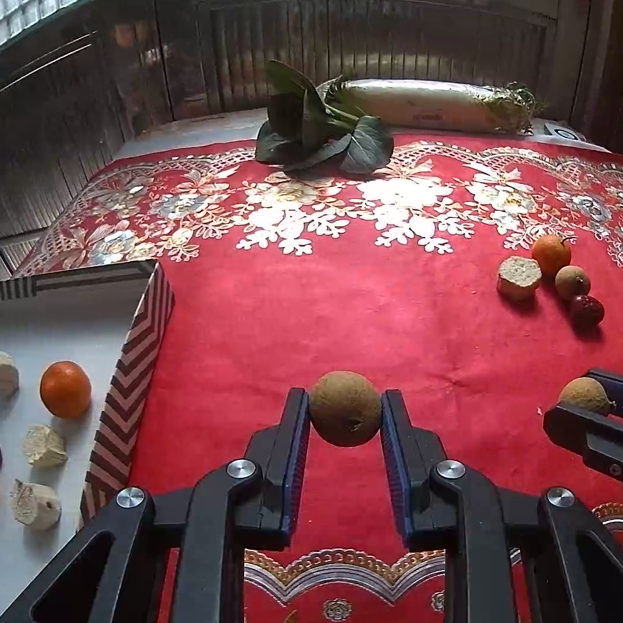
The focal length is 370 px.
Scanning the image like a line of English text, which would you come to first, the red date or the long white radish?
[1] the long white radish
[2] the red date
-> [1] the long white radish
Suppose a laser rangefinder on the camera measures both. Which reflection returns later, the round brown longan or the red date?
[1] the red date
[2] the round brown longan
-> [1] the red date
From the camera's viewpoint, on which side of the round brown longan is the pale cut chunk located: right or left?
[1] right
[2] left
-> [1] right
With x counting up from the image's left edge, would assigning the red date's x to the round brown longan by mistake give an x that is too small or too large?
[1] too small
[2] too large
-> [2] too large
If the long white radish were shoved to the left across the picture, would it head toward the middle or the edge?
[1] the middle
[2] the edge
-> [1] the middle
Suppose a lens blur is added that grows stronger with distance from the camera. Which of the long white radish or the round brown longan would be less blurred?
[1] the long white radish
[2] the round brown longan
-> [2] the round brown longan
